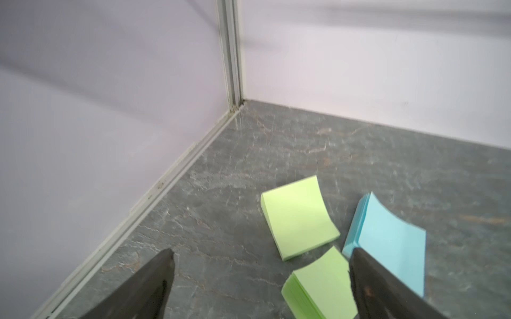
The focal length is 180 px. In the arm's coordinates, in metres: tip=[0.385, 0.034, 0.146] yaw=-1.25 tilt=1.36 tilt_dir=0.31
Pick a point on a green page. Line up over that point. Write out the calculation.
Green page: pixel (302, 227)
Going straight down, the gripper lands at: (256, 318)
Offset right in the picture ≈ 0.057 m
Offset up in the picture ≈ 0.078 m
Picture right, in the arm's axes = (cos(yaw), sin(yaw)) = (cos(-1.25), sin(-1.25)) = (0.315, -0.949)
Picture up, in the arm's axes = (-sin(yaw), cos(yaw)) = (0.949, 0.315)
Move = offset right · picture right + offset up · picture up = 0.057 · (0.315, -0.949) + 0.078 · (0.949, 0.315) = (0.092, -0.030) m
New position = tip + move = (0.385, 0.034) + (0.092, -0.030) = (0.477, 0.004) m
Distance to move = √(0.092² + (-0.030)²) = 0.097 m
Lined up already (within 0.02 m)? 0.097 ≥ 0.02, so no
